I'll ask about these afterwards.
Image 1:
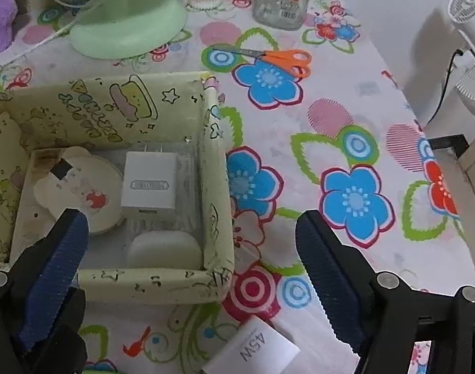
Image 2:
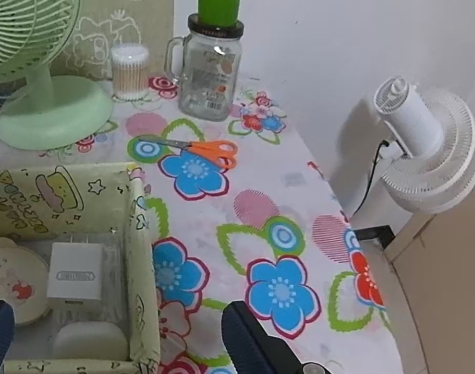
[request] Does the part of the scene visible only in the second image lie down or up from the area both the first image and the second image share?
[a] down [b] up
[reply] b
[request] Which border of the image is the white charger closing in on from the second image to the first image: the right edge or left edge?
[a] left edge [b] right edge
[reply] b
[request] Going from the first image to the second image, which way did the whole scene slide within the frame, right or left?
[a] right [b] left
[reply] b
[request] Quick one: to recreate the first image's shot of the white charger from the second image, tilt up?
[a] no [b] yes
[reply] a
